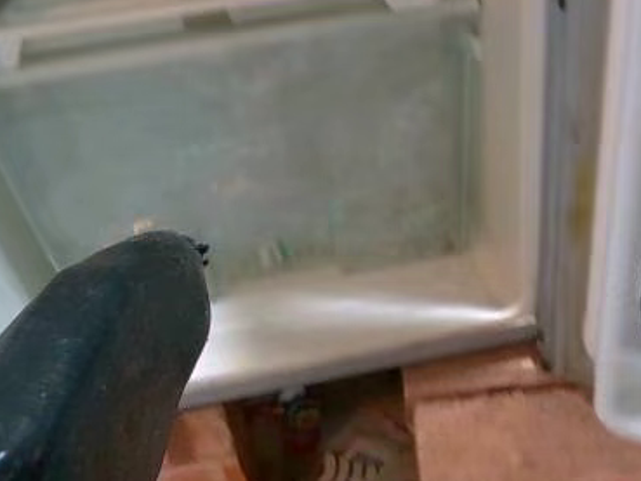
**Question:** Please give distance of the bottom drawer @ [228, 139] from the spot at pixel [259, 115].
**Answer:** From the bottom drawer @ [228, 139] to the spot at pixel [259, 115] it is 31 mm.

**Question:** If I'm looking through this camera, how far away is the bottom drawer @ [228, 139]?
**Answer:** The bottom drawer @ [228, 139] sits 533 mm from the camera.

**Question:** Between the spot at pixel [405, 204] and the spot at pixel [636, 118], what's the distance?
**Answer:** The distance from the spot at pixel [405, 204] to the spot at pixel [636, 118] is 297 mm.

**Question:** Looking at this photo, what's the depth of the spot at pixel [405, 204]?
**Answer:** The distance from the camera to the spot at pixel [405, 204] is 585 mm.

